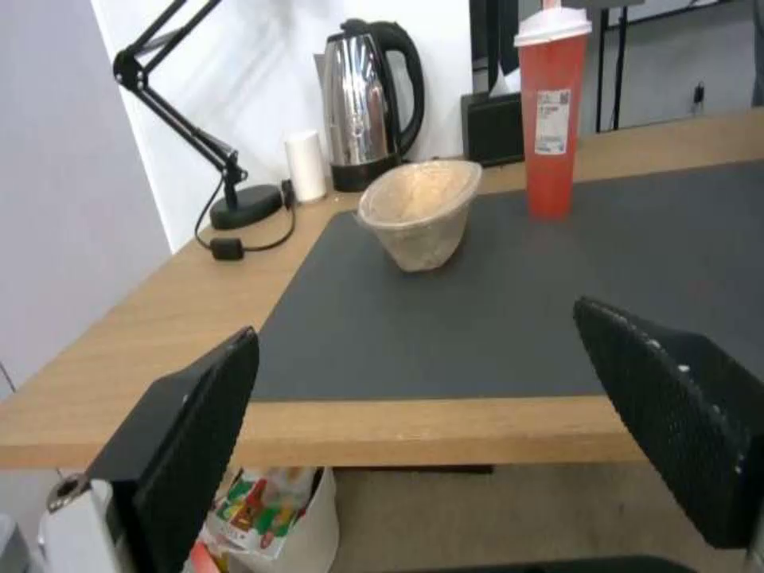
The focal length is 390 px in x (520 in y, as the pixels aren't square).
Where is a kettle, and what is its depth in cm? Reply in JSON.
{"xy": [367, 140], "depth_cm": 76.1}
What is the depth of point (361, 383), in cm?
33.5
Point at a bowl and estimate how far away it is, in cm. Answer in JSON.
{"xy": [401, 197], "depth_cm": 55.3}
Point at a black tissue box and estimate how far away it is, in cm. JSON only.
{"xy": [492, 120], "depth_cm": 73.1}
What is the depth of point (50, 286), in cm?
86.1
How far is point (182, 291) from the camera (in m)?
0.562
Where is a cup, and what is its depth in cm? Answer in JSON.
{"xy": [550, 40], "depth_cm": 43.9}
